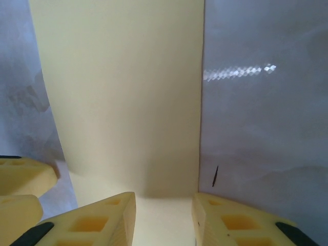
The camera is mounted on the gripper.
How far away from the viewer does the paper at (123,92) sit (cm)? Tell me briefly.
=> Close to 9.6 centimetres.
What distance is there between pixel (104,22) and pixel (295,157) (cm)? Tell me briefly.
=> 9.4 centimetres or so.
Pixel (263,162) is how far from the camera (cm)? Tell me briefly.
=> Depth: 7.0 centimetres.
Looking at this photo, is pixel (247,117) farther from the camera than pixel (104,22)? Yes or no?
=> no
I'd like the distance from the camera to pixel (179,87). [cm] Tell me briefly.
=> Estimated at 8.0 centimetres.
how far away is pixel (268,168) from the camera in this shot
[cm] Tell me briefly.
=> Its depth is about 7.0 centimetres.
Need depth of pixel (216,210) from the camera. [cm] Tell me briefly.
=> 7.3 centimetres.
